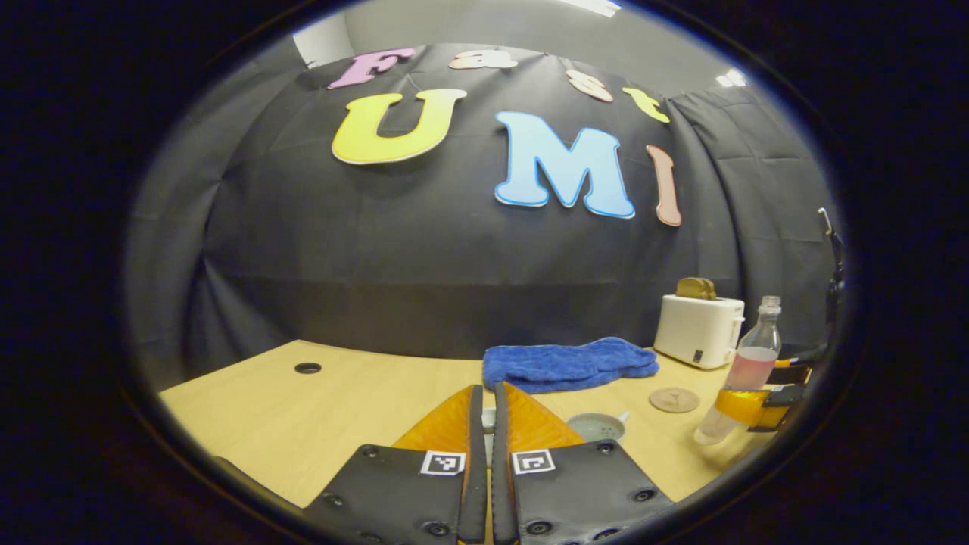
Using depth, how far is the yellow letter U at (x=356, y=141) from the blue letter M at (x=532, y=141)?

44.6 cm.

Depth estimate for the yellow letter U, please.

44.7 cm.

